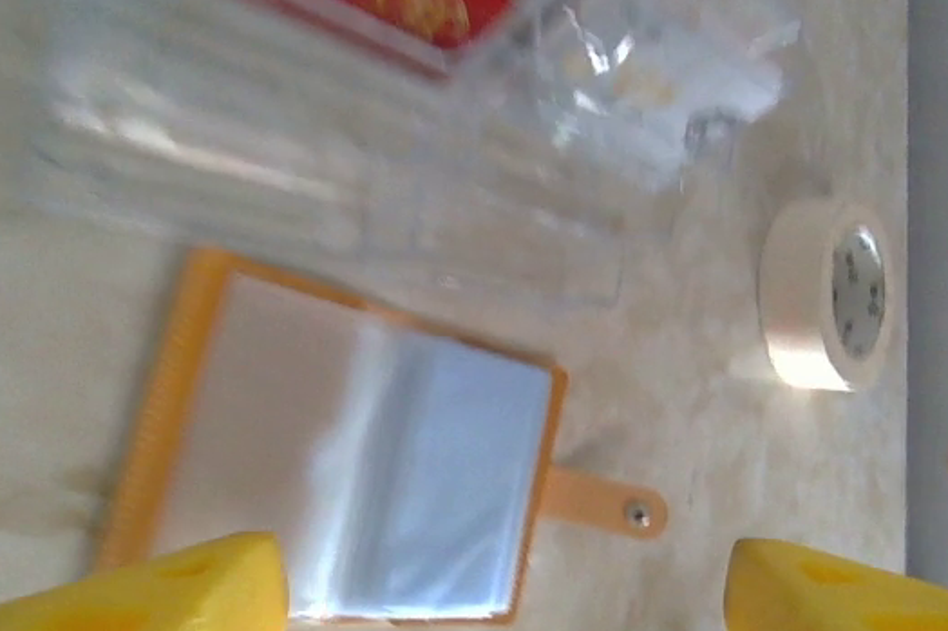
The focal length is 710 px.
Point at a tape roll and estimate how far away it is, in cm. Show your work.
Pixel: (827, 297)
Edge pixels: (829, 199), (829, 389)
Span in the image = 389 - 199 = 190 px
Actual span ~ 11.2 cm
Distance from the camera = focal length * actual span / span in the image = 710 * 11.2 / 190 = 41.9 cm
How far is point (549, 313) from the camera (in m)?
0.299
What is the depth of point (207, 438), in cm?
20.5
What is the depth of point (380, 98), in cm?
24.2
